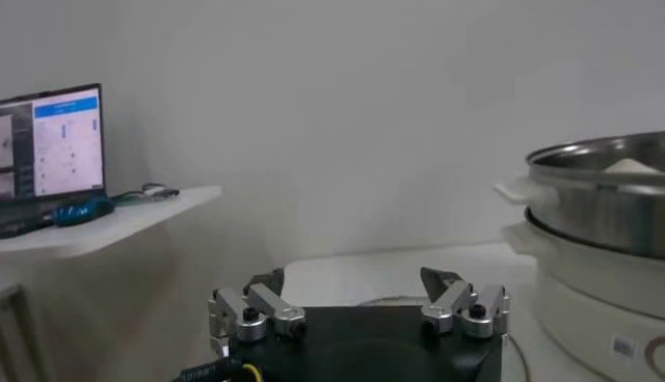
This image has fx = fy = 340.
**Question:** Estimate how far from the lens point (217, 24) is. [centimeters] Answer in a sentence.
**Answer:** Point (217, 24) appears at a camera distance of 72.2 cm.

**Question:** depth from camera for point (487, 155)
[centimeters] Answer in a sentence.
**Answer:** Relative to the camera, point (487, 155) sits at a depth of 70.4 cm.

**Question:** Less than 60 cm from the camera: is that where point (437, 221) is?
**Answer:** no

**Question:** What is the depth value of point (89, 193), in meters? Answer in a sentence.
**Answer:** The camera is separated from point (89, 193) by 0.702 m.

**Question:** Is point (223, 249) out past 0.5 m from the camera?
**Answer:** yes

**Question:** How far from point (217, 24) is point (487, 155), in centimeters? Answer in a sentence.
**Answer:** The straight-line distance between point (487, 155) and point (217, 24) is 63.2 cm.

